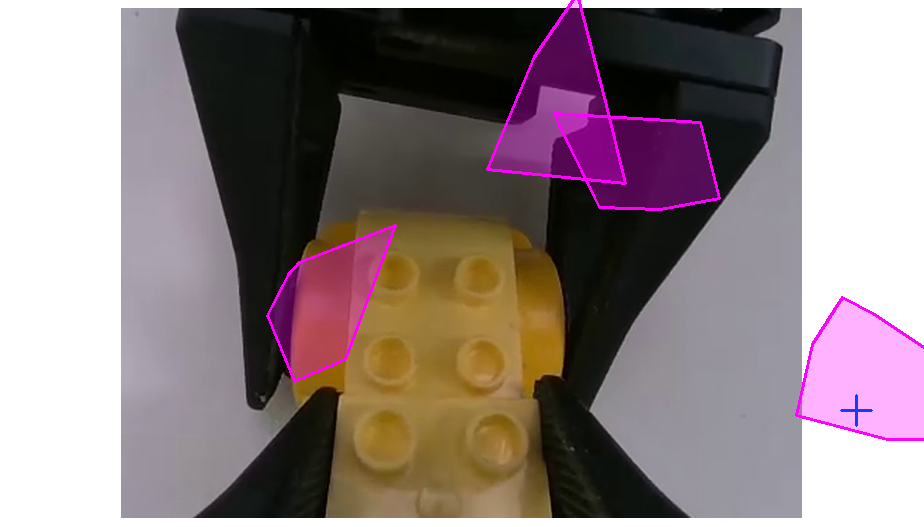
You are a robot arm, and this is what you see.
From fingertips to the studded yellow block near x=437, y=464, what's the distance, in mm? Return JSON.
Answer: {"answer_mm": 13}
